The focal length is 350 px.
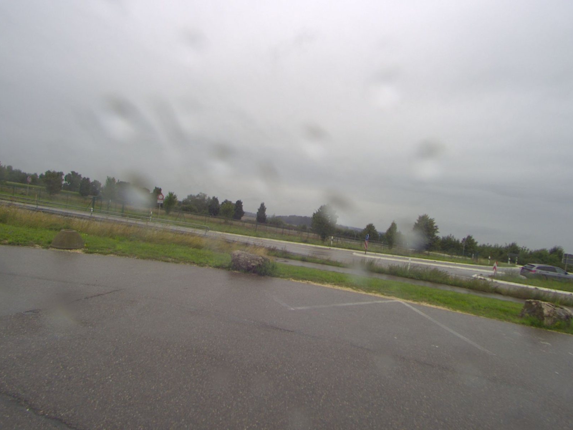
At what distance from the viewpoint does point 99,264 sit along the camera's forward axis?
24.4 ft

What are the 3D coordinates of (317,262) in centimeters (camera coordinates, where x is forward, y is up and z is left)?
(2169, -283, -189)

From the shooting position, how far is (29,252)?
25.2ft

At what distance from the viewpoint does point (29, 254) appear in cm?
745

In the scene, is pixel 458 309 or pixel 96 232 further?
pixel 96 232

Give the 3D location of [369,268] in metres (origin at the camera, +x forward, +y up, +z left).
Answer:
(21.31, -3.10, -4.96)

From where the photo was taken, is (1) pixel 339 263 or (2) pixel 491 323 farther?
(1) pixel 339 263

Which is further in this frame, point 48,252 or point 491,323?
point 48,252

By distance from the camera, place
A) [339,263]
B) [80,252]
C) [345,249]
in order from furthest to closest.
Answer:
[345,249], [339,263], [80,252]

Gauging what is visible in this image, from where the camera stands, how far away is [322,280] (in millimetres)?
8991

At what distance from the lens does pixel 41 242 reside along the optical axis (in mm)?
8709

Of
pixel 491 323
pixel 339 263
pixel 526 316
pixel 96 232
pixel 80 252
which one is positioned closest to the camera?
pixel 491 323

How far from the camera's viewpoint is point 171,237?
1286 centimetres

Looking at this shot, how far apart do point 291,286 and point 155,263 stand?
3.35m

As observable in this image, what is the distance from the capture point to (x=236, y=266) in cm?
889

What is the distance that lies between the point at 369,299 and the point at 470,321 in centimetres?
192

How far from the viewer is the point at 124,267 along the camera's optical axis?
7.45 metres

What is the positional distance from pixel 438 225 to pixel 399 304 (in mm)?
46981

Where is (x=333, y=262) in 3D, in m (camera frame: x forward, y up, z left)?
(22.12, -2.89, -2.92)

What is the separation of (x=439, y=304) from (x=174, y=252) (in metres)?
7.09

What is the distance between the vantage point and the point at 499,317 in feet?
24.7

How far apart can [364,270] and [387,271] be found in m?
1.39

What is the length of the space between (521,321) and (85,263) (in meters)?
9.10
